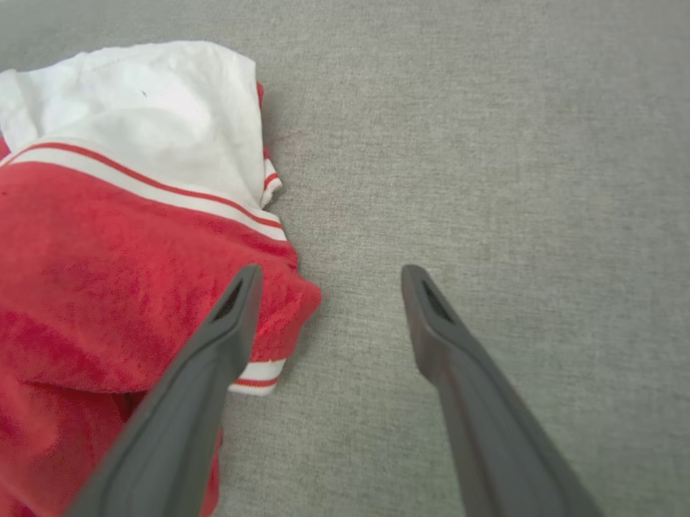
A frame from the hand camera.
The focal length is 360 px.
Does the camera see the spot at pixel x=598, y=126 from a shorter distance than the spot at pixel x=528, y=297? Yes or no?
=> No.
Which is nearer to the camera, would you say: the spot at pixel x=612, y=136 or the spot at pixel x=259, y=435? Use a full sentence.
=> Out of the spot at pixel x=612, y=136 and the spot at pixel x=259, y=435, closest to the camera is the spot at pixel x=259, y=435.
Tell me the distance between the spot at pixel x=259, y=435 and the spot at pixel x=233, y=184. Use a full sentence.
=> The straight-line distance between the spot at pixel x=259, y=435 and the spot at pixel x=233, y=184 is 112 mm.
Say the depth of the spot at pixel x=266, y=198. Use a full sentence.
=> The scene depth at the spot at pixel x=266, y=198 is 175 mm.
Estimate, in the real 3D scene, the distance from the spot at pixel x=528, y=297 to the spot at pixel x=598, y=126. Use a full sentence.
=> The actual distance between the spot at pixel x=528, y=297 and the spot at pixel x=598, y=126 is close to 98 mm.
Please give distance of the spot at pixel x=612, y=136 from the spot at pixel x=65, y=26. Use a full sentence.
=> Measured in 3D, the distance from the spot at pixel x=612, y=136 to the spot at pixel x=65, y=26 is 426 mm.
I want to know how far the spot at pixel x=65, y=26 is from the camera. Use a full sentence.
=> In this image, the depth of the spot at pixel x=65, y=26 is roughly 289 mm.
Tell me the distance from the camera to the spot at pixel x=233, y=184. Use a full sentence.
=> From where the picture was taken, the spot at pixel x=233, y=184 is about 157 mm away.
